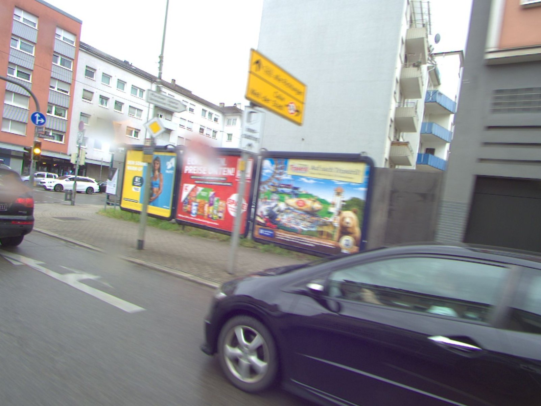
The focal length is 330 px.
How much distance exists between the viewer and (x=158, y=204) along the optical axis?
13.9 m

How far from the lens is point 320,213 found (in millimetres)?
9574

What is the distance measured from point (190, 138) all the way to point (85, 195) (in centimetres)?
2978

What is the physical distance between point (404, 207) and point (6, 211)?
27.9 feet

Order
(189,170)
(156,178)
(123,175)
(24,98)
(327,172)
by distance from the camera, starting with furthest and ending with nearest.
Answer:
(24,98) > (123,175) > (156,178) > (189,170) > (327,172)

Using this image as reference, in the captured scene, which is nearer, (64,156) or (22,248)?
(22,248)

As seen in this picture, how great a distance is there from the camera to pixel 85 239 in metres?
9.48

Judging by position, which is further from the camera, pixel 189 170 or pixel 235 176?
pixel 189 170

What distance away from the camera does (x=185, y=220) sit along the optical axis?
506 inches

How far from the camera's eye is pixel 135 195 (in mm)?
14830

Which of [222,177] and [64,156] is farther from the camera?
[64,156]

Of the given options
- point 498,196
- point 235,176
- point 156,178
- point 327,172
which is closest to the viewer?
point 498,196

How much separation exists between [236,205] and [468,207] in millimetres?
6894

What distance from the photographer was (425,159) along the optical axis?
30522 millimetres

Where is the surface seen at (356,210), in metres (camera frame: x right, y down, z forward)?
(2.33, 0.20, 8.93)

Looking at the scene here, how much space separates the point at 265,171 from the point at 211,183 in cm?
241

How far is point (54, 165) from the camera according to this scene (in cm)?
4557

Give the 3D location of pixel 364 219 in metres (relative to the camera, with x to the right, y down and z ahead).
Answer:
(2.47, 0.41, 8.72)

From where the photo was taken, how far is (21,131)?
36663 mm

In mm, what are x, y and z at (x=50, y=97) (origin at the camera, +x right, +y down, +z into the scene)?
(-24807, -11456, 38460)

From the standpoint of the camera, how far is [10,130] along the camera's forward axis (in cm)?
3589

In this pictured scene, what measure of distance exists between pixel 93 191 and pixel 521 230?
31.7 meters

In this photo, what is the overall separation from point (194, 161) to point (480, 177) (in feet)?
30.5
